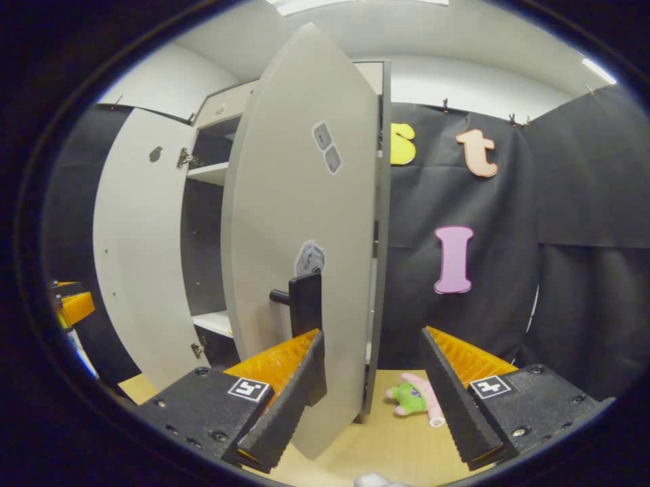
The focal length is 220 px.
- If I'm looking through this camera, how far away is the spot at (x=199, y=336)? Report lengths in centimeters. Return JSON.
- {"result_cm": 51.7}
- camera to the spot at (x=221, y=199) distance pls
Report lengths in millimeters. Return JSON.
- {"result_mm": 651}
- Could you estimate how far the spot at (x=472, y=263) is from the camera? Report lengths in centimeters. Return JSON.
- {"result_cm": 72.7}
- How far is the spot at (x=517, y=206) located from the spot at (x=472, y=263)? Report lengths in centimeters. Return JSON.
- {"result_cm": 38.2}
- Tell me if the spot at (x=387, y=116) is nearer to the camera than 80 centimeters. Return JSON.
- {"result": true}
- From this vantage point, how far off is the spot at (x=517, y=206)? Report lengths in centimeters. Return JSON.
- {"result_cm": 65.6}
